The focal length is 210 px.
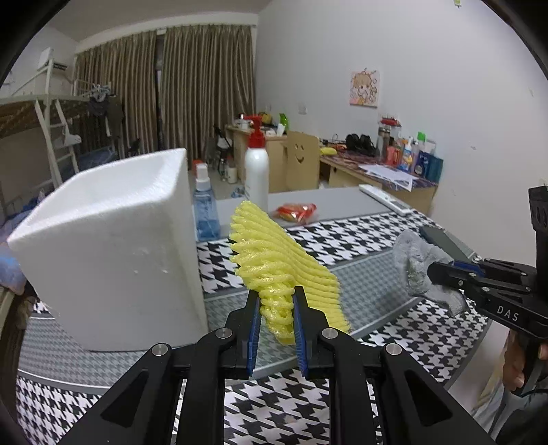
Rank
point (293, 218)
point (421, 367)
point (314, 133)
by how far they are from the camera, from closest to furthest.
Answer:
point (421, 367) → point (293, 218) → point (314, 133)

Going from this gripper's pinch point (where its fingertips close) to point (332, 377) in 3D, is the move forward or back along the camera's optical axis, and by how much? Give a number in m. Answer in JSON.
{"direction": "back", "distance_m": 0.069}

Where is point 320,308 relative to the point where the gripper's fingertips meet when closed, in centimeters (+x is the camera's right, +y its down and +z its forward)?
(3.0, 1.2, 0.1)

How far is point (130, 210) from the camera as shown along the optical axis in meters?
0.10

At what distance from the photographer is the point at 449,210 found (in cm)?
88.1

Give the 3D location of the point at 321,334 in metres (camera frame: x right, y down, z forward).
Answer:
(0.018, 0.038, 0.077)

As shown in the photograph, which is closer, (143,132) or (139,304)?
(139,304)

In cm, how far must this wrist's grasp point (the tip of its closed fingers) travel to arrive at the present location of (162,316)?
10.4

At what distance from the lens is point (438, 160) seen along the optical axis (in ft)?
2.77

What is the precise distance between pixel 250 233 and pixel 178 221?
52 millimetres

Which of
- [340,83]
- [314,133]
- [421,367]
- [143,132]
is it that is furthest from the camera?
[143,132]

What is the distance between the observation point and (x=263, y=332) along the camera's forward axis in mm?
211

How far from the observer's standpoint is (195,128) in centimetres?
304.2

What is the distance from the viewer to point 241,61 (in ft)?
8.70

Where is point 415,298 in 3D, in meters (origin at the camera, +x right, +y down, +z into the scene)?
(0.204, 0.088, 0.250)

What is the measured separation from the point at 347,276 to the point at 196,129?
144.07 inches

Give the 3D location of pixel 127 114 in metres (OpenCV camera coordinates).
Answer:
(-2.426, -2.026, 2.370)

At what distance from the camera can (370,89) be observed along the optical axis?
113.9 cm

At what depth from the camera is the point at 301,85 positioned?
1.88 m

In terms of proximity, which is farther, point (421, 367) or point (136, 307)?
point (136, 307)

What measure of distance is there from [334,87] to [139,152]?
3127 mm

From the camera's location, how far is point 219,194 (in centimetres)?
239.0

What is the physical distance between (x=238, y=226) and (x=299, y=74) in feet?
8.34

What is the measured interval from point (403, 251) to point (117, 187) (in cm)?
33.6

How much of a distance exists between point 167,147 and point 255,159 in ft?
11.63

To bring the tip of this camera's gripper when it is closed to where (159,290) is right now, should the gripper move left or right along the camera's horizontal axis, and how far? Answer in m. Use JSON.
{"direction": "left", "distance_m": 0.086}

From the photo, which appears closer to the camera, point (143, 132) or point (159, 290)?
point (159, 290)
